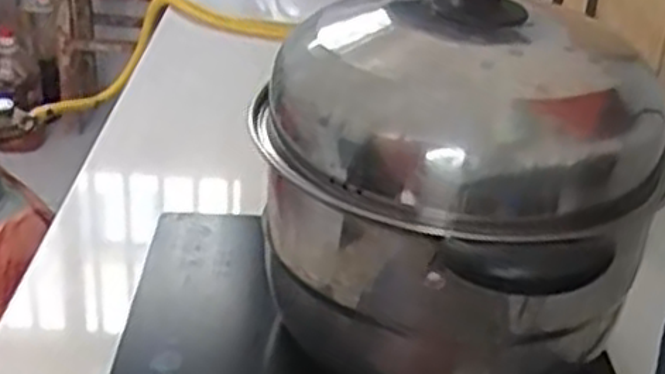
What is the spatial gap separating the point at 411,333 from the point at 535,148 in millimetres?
135

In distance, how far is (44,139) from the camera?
268.1 cm

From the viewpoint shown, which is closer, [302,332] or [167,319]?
[302,332]

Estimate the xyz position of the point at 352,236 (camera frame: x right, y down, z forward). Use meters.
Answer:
(0.012, 0.028, 0.533)

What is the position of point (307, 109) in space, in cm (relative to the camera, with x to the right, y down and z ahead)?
(-1.5, -4.8, 56.1)

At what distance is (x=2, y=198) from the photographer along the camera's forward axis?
1.430 m

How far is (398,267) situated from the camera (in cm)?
52.8

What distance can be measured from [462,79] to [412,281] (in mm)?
119

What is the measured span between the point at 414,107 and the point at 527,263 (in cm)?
11.4

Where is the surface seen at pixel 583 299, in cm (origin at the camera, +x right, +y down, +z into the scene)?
(15.3, 6.9, 55.5)

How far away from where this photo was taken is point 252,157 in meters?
2.633

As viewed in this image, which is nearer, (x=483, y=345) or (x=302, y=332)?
(x=483, y=345)

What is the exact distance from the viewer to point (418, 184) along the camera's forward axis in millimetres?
526

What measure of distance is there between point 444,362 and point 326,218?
0.121 m

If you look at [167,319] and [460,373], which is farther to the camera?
[167,319]

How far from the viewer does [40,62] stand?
2644 millimetres

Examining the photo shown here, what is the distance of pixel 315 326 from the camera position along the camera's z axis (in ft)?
2.012

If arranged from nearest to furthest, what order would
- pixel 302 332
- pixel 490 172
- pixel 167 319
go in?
pixel 490 172 < pixel 302 332 < pixel 167 319

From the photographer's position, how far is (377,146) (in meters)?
0.528

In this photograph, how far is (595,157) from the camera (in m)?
0.527

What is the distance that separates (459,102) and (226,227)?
0.333 metres

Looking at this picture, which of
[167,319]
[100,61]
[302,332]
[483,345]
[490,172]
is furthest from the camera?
[100,61]

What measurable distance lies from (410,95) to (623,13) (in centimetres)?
47.2
